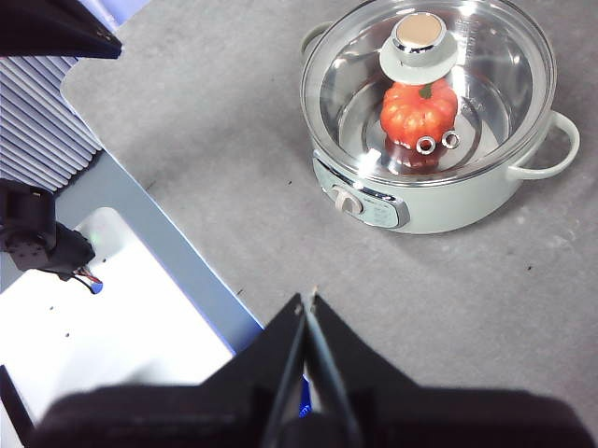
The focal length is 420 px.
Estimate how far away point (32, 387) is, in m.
0.524
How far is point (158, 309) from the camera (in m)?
0.528
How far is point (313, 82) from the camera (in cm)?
45.9
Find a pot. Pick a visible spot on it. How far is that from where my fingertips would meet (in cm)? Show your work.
Where the fingertips would meet: pixel (306, 303), depth ≈ 13.4 cm
Pot: pixel (438, 202), depth ≈ 39.5 cm
Forward = object depth − fingertip depth = 39.5 − 13.4 = 26.1 cm
Right of the fingertips ≈ 12.4 cm
Down from the fingertips ≈ -4.5 cm
Straight-line distance = √(forward² + right² + down²) = √(26.1² + 12.4² + (-4.5)²) = 29.2 cm
